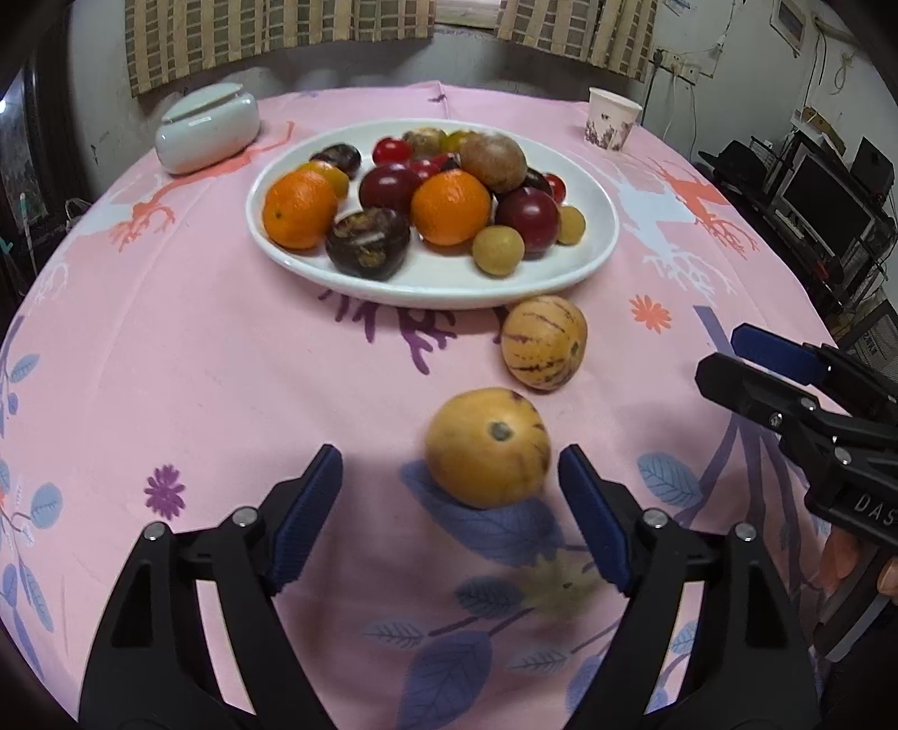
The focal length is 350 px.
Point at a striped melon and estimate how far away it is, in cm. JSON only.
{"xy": [544, 342], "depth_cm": 13.5}
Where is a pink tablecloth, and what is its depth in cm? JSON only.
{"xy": [196, 365], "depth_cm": 14.6}
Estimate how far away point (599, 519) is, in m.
0.08
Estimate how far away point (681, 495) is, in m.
0.13
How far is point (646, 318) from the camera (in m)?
0.20
